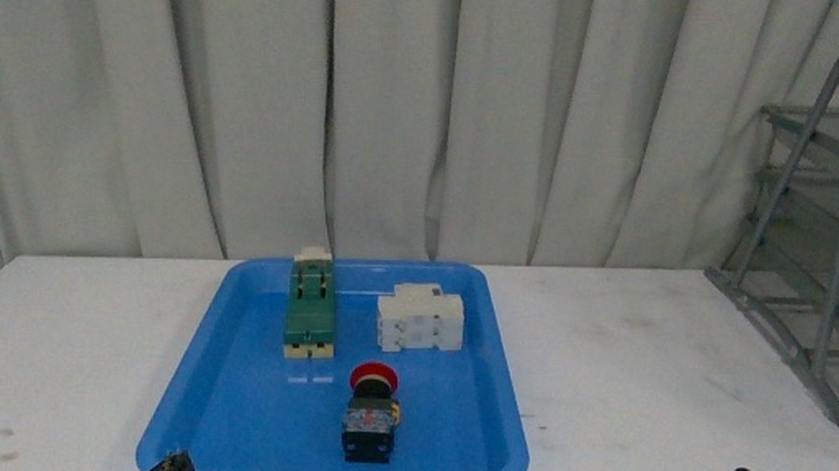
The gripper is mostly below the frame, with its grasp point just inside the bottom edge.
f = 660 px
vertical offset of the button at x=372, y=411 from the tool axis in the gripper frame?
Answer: 21.8 centimetres down
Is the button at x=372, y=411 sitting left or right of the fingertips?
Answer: left
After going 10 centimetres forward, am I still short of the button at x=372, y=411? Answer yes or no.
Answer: Yes
